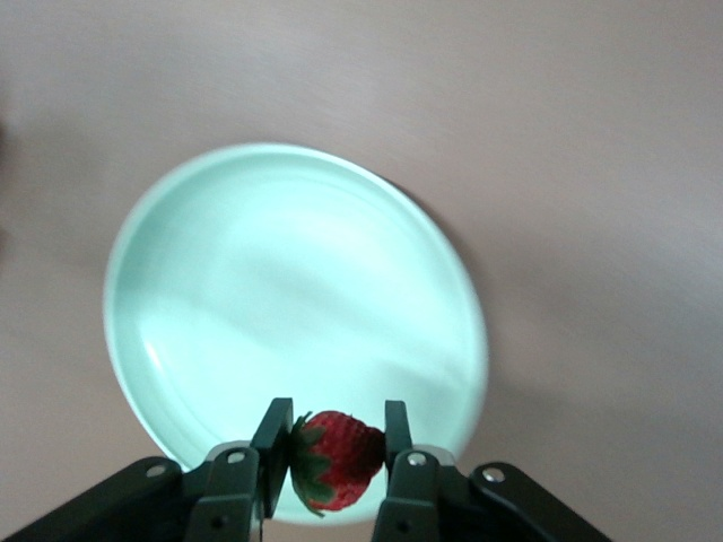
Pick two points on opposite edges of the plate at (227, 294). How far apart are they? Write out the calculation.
Physical size: about 20.0 cm
Edges: (103, 312), (476, 295)
Apparent size = sqrt((476 - 103)^2 + (312 - 295)^2) = 373 px
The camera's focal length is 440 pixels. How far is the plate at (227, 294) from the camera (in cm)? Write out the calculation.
Depth = focal length * physical size / apparent size = 440 * 20.0 / 373 = 23.6 cm
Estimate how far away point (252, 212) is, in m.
0.227
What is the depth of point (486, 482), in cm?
10.7
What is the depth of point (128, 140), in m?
0.241
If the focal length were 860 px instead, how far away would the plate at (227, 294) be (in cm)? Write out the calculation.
Depth = focal length * physical size / apparent size = 860 * 20.0 / 373 = 46.1 cm
